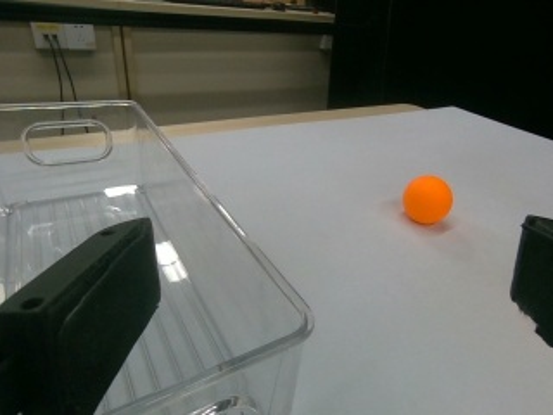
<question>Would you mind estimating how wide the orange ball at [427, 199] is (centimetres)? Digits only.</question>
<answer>4</answer>
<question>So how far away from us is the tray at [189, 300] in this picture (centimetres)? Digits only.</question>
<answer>22</answer>
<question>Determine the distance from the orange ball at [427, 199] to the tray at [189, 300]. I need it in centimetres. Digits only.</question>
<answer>19</answer>
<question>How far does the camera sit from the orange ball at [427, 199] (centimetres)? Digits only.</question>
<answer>30</answer>
